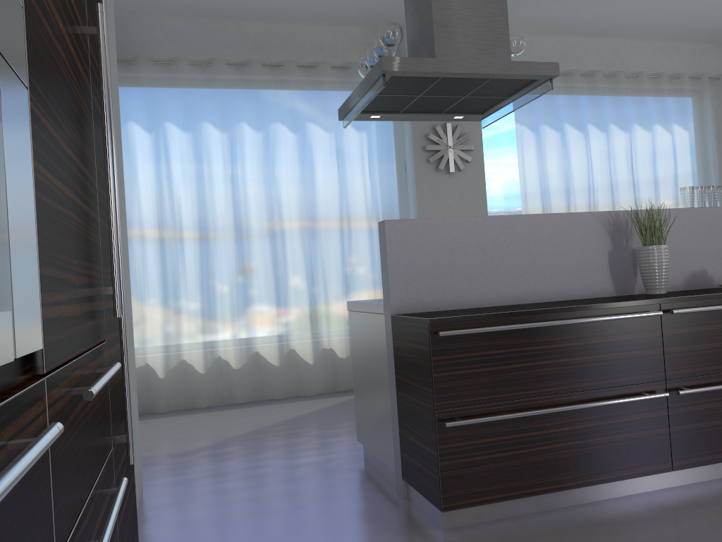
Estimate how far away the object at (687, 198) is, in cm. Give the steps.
Endpoints: (687, 186), (687, 207)
Actual size ≈ 11.8 cm
Size in the image = 207 - 186 = 21 px
Focal length ≈ 630 px
Distance from the camera = focal length × actual size / size in the image = 630 × 11.8 / 21 = 354.0 cm
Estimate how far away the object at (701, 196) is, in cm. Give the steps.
Endpoints: (700, 186), (700, 207)
Actual size ≈ 11.8 cm
Size in the image = 207 - 186 = 21 px
Distance from the camera = focal length × actual size / size in the image = 630 × 11.8 / 21 = 354.0 cm
